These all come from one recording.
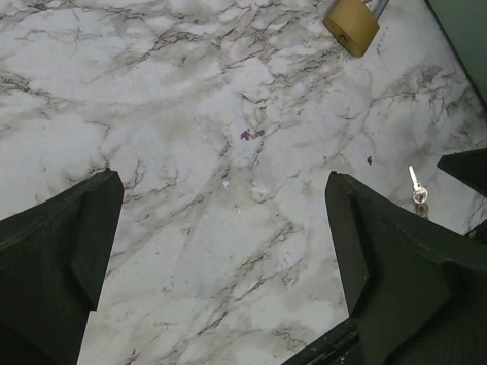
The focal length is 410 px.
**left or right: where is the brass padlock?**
right

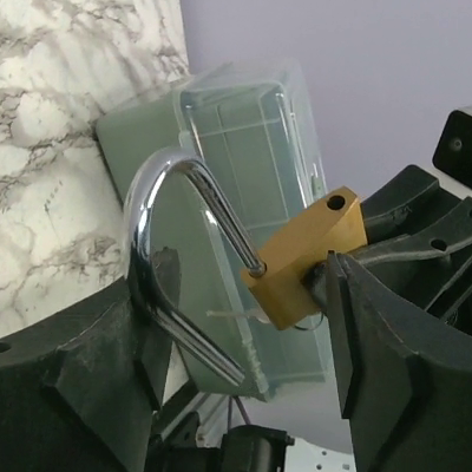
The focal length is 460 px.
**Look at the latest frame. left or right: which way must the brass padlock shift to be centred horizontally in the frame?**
left

